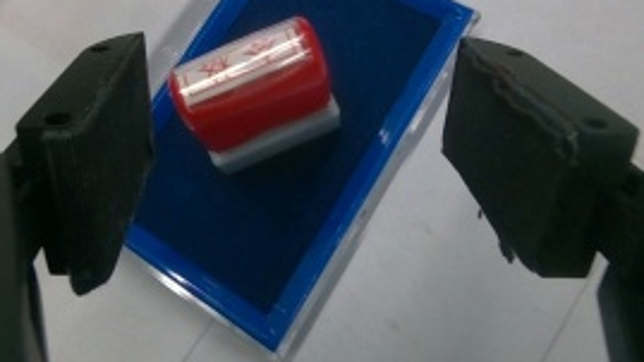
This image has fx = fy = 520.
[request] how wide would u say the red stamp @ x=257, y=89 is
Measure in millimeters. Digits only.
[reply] 39
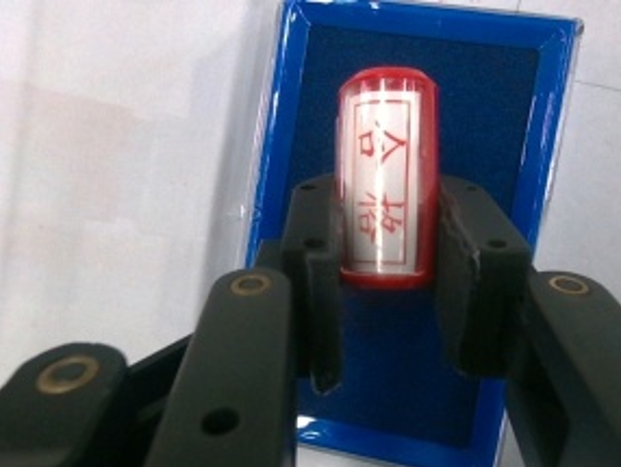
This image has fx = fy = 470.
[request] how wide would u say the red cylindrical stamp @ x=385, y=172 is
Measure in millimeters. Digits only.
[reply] 23
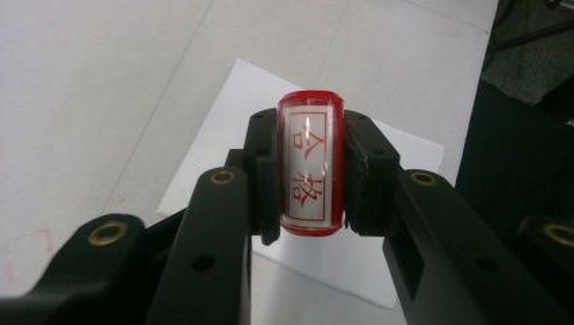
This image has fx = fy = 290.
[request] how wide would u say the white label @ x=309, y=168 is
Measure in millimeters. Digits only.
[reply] 15
